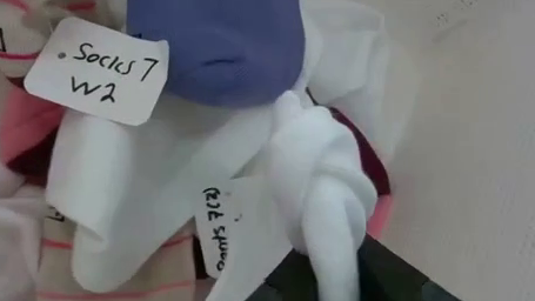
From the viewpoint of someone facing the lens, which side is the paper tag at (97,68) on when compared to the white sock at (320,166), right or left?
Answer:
right
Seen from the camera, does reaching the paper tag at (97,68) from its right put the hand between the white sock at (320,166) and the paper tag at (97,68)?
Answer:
yes
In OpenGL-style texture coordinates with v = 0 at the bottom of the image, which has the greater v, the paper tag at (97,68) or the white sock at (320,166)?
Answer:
the paper tag
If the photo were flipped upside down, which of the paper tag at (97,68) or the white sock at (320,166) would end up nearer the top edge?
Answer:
the white sock
